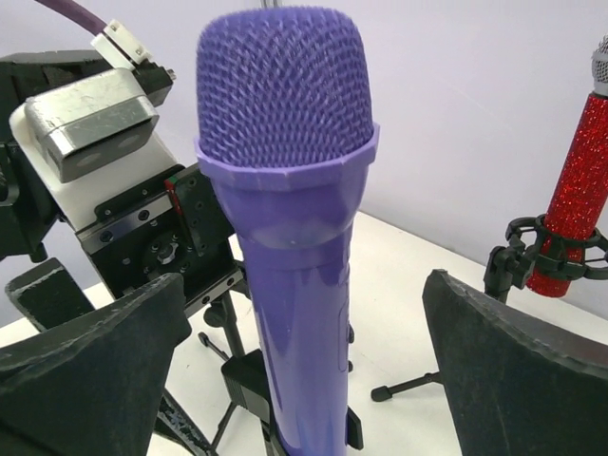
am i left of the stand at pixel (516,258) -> Yes.
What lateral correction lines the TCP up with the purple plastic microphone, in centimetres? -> Left by 0.3 centimeters.
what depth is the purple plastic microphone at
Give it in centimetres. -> 10.3 centimeters.
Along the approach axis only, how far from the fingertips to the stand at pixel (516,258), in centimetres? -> 10.9 centimeters.
